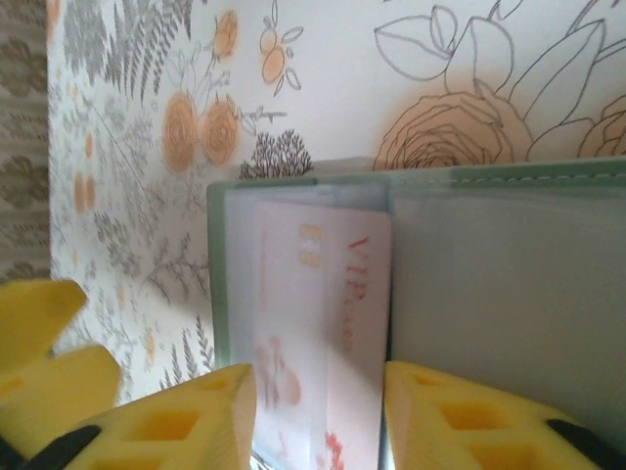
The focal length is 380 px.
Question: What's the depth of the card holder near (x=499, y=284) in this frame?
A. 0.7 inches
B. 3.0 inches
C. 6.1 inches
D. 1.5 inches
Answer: B

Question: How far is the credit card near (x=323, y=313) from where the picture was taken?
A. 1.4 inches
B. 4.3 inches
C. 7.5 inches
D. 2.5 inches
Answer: B

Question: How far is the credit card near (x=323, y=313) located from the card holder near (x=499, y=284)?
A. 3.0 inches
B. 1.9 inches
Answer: B

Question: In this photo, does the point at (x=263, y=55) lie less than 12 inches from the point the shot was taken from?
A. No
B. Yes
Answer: B

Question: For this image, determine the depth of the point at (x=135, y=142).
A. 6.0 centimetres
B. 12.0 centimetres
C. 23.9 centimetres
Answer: C

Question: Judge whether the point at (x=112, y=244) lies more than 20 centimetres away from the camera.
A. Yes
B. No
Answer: A

